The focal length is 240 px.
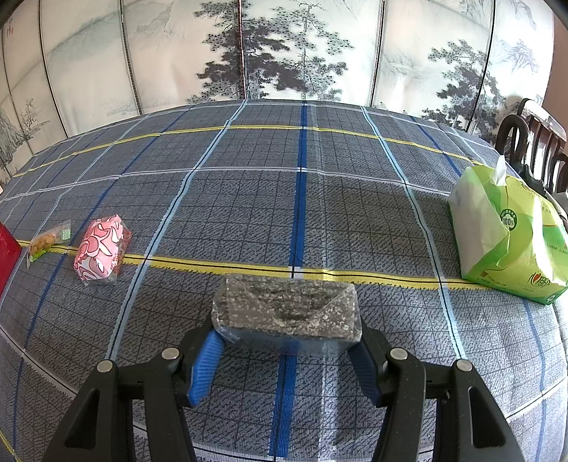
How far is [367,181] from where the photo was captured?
20.6cm

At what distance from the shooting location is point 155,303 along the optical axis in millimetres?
124

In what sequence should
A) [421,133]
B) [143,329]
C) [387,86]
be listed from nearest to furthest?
[143,329] < [421,133] < [387,86]

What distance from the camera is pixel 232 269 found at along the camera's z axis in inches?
5.58

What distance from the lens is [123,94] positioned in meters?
0.719

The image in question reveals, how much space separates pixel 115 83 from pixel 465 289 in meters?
1.215

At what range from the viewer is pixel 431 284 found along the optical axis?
0.132 metres

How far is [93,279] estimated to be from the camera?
0.430 ft

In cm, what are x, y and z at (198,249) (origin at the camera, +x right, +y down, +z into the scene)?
(-5.7, 1.2, 15.2)

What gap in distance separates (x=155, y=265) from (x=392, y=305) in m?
0.154

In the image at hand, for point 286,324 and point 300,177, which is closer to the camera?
point 286,324

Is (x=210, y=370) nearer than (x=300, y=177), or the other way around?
(x=210, y=370)

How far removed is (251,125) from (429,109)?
0.891m

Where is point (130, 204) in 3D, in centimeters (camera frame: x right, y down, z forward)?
(-14.4, -2.7, 18.7)

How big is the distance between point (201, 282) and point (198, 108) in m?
0.357

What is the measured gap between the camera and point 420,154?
0.848 feet

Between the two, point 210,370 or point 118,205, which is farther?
point 118,205

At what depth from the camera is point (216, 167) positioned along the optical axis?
0.221 m

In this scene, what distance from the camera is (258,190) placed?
194 mm

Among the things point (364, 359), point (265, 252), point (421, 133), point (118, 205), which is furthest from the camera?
point (421, 133)

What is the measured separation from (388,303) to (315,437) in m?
0.085

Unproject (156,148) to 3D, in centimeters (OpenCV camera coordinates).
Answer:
(-16.5, -11.0, 26.3)

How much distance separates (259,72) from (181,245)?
30.99 inches
